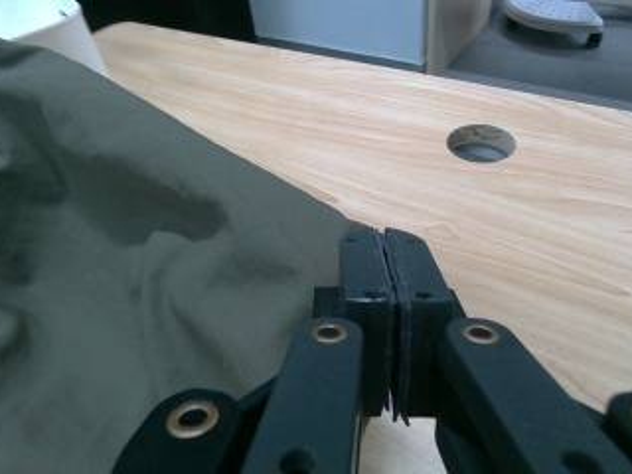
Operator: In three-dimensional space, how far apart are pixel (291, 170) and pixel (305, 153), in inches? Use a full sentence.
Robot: From pixel (291, 170) to pixel (305, 153) it is 0.9 inches.
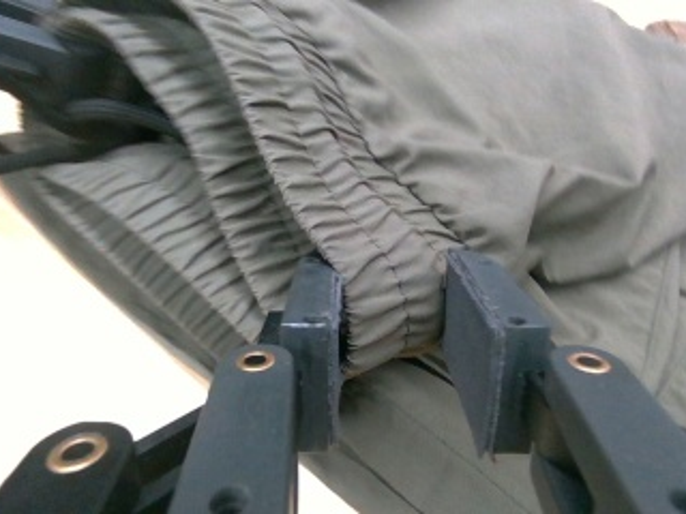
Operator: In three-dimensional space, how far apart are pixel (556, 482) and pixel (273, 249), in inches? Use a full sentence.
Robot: From pixel (556, 482) to pixel (273, 249) it is 3.5 inches.
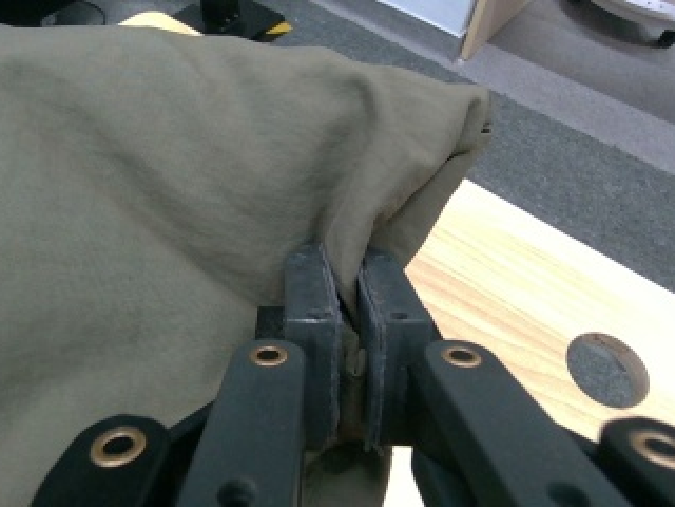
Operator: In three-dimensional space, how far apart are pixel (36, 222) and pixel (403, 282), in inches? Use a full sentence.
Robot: From pixel (36, 222) to pixel (403, 282) it is 3.4 inches.
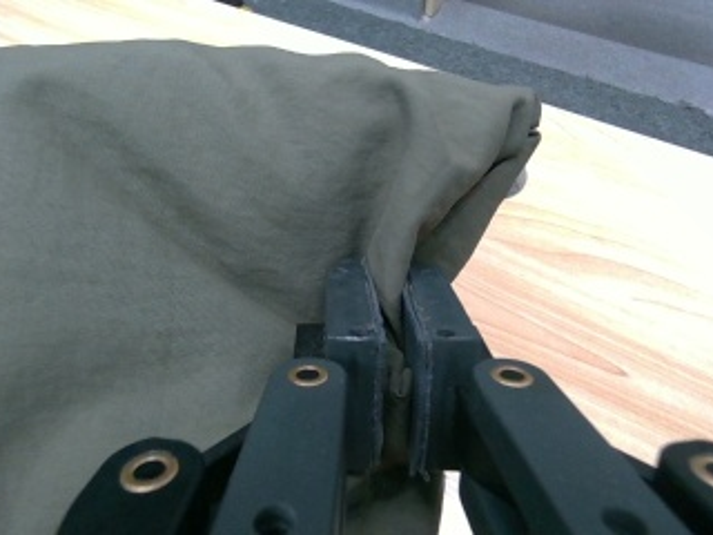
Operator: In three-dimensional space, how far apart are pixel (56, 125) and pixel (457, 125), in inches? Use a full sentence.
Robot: From pixel (56, 125) to pixel (457, 125) it is 3.5 inches.
